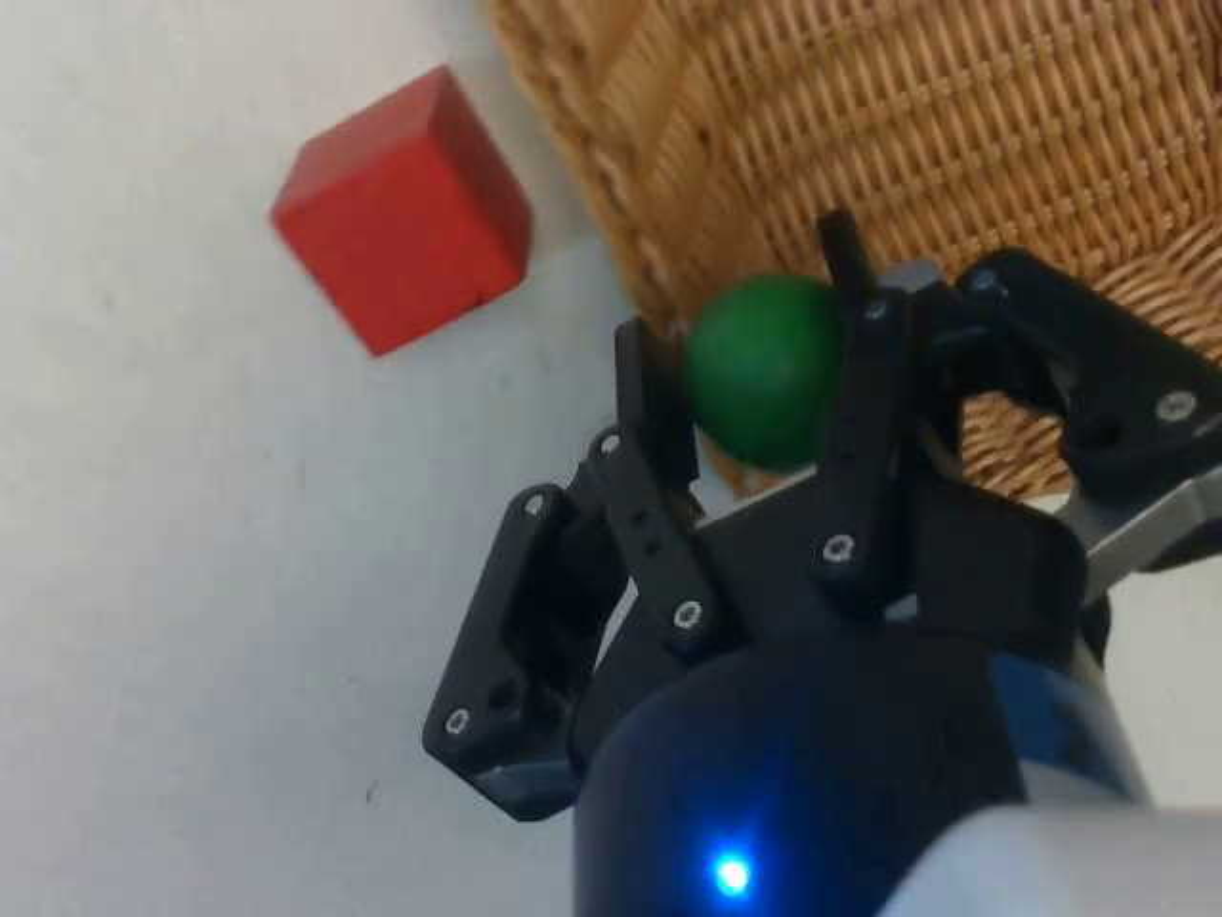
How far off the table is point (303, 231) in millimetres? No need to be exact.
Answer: 51 mm.
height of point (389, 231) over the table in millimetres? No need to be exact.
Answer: 50 mm.
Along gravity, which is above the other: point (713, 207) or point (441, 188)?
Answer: Point (441, 188).
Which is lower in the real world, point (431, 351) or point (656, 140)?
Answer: Point (431, 351).
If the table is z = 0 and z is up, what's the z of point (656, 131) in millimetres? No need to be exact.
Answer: 39 mm.
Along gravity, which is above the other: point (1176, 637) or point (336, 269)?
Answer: Point (336, 269).
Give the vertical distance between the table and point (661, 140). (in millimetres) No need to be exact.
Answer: 38 mm.
